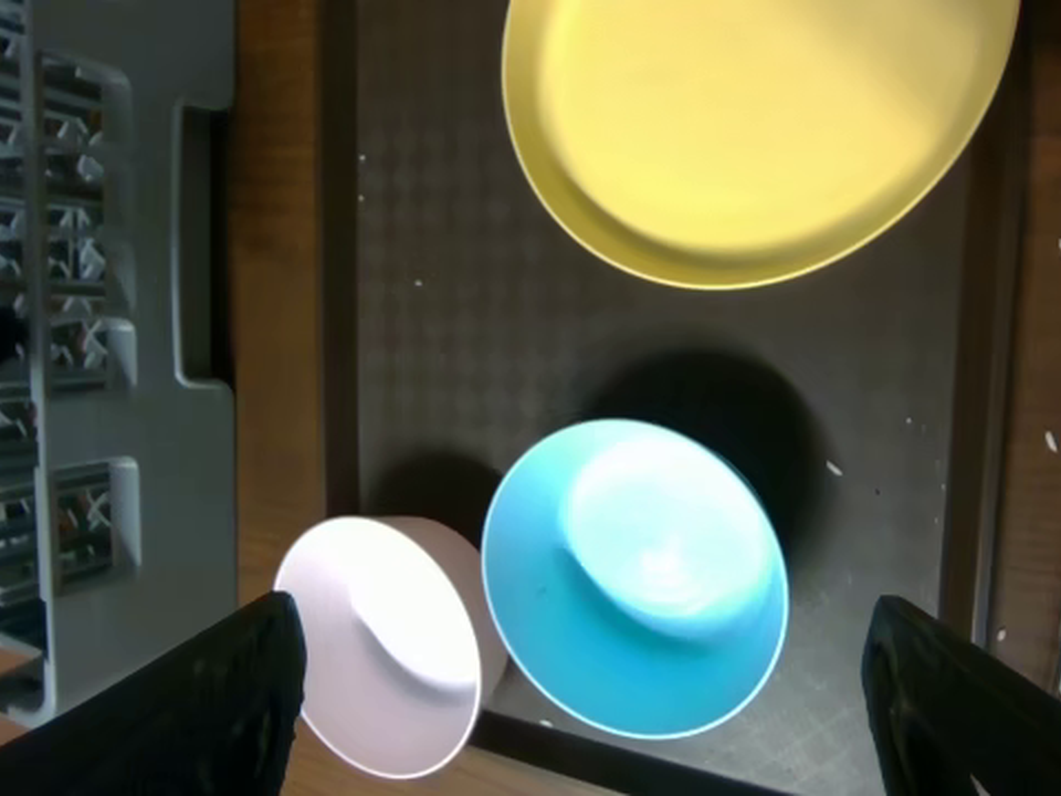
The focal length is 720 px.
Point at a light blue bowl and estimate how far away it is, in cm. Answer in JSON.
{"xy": [633, 556], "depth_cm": 31.0}
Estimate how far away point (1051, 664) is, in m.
0.25
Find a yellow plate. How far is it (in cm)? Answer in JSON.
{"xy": [741, 129], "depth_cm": 27.6}
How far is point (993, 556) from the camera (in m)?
0.25
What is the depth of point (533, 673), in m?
0.28
